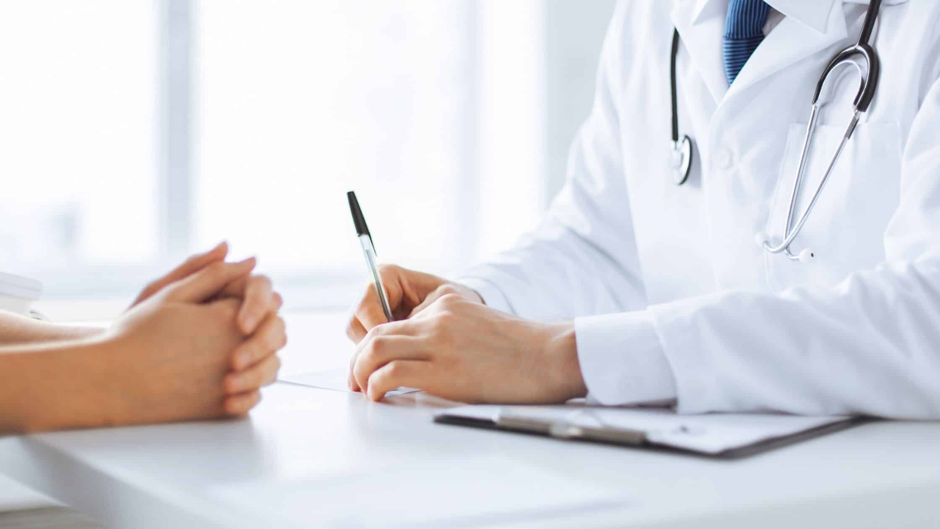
need distance the clipboard seen at (652, 426) to the clipboard metal clip seen at (570, 429)
Give it in centimeters. -> 6.4 centimetres
Work out whether the clipboard metal clip or the point at (559, 350) is the more distant one. -> the point at (559, 350)
What's the range from the camera to the point at (913, 340), in centimeters? -> 102.5 centimetres
How far is the clipboard from me, looking through this camera, in centimeters? -> 93.2 centimetres
